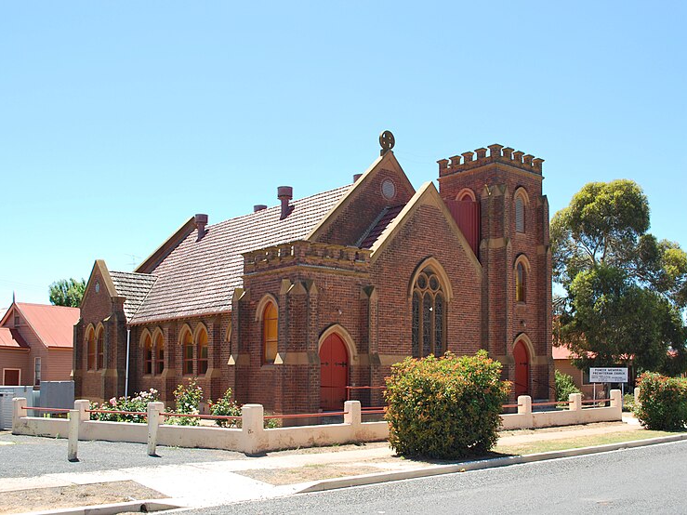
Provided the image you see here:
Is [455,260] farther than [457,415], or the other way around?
[455,260]

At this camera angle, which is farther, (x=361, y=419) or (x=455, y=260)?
(x=455, y=260)

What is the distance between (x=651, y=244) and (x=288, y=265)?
28.1m

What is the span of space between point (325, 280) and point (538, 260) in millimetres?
12363

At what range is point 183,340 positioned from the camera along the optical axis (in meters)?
32.0

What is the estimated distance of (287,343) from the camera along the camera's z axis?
78.0 feet

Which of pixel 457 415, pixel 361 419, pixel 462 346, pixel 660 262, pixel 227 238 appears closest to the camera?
pixel 457 415

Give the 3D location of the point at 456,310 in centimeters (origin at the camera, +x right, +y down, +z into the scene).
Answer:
(437, 206, 2952)

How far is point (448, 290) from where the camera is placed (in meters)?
29.3

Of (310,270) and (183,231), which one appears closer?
(310,270)

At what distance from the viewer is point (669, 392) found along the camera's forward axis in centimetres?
2614

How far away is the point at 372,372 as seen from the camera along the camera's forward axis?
83.2 feet

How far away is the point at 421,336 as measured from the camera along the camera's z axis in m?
28.0

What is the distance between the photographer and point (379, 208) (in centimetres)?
2991

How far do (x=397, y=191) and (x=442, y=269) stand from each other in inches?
153

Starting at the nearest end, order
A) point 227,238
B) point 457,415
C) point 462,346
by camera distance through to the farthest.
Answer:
point 457,415
point 462,346
point 227,238

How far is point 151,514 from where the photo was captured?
11586 millimetres

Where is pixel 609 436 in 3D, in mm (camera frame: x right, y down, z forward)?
(8089, 5445, 23326)

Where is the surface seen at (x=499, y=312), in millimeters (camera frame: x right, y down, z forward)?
(6228, 2206, 30550)

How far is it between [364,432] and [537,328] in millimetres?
14445

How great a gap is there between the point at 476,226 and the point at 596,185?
55.1 ft

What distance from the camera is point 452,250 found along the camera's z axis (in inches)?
1163

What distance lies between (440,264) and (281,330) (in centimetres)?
776
